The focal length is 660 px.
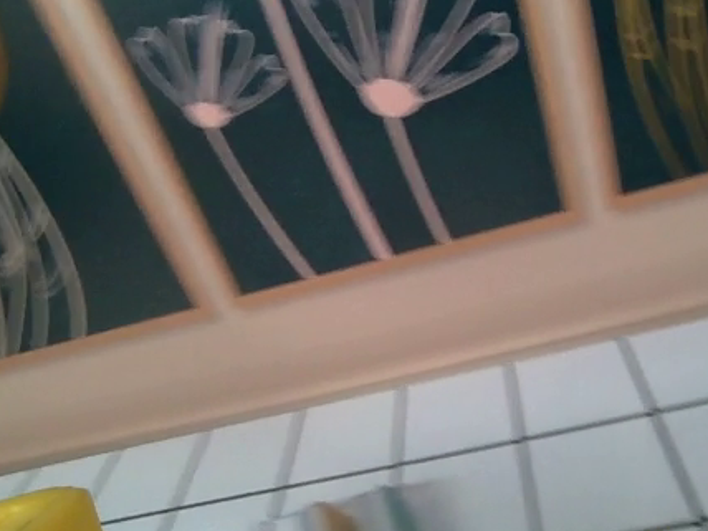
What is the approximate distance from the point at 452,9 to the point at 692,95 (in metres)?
0.20

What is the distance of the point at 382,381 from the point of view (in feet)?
2.03

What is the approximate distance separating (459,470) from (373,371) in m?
0.17

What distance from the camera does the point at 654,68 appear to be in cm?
48.4

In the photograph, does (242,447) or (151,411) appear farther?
(151,411)

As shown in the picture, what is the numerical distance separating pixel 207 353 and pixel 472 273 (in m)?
0.27

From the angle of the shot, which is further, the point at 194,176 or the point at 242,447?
the point at 242,447

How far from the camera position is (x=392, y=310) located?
0.60 meters

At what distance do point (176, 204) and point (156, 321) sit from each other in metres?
0.13

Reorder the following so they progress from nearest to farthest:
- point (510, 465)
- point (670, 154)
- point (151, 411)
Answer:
point (510, 465) < point (670, 154) < point (151, 411)

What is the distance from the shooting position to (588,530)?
40.2cm

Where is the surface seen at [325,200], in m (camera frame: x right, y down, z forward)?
(-0.024, -0.055, 0.564)

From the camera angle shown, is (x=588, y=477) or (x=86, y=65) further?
(x=86, y=65)

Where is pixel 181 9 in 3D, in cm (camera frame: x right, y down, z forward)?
(-12.9, -19.3, 50.5)

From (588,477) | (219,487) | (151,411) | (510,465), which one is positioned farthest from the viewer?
(151,411)

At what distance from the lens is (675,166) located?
0.52 metres

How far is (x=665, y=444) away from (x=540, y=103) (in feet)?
0.89

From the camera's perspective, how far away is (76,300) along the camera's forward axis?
64.0cm

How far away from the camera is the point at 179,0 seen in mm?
502

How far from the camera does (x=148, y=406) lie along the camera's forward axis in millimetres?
690

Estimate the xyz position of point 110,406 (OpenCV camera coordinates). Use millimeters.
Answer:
(-253, 146, 696)

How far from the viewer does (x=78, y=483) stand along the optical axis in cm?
64.4

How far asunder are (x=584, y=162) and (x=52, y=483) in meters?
0.59
